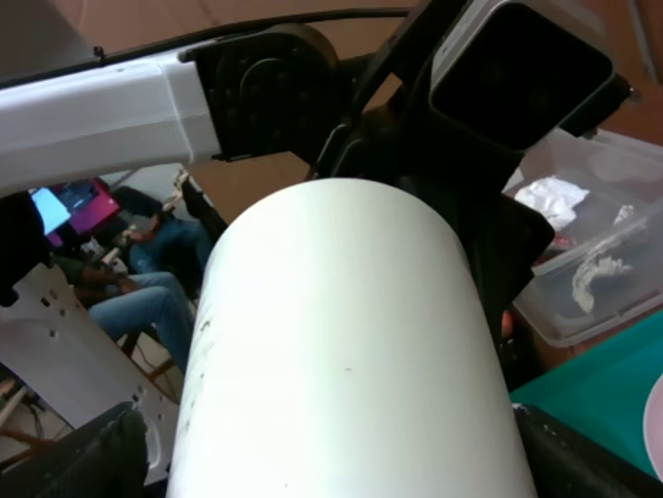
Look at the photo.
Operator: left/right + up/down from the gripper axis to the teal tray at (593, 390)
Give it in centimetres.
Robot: 23.4 to the right, 20.6 down
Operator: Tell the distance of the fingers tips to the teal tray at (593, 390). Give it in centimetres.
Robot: 40.1
